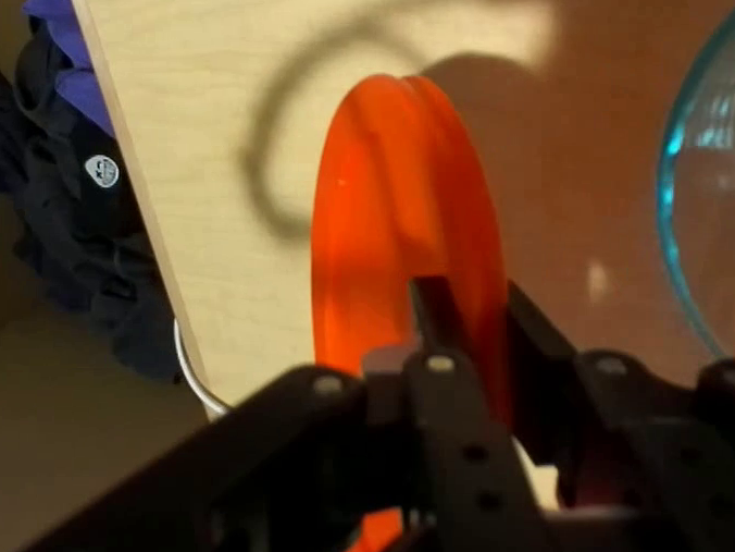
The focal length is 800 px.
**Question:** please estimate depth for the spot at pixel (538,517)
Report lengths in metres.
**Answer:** 0.090 metres

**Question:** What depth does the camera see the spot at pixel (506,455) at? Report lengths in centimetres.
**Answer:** 9.9 centimetres

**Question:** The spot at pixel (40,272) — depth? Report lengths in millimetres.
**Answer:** 1009 millimetres

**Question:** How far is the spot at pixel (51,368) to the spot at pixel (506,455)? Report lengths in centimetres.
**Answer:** 96.5 centimetres

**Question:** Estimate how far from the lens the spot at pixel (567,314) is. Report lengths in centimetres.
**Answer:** 33.2 centimetres

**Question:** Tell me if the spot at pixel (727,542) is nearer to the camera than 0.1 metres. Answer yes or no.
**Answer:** yes

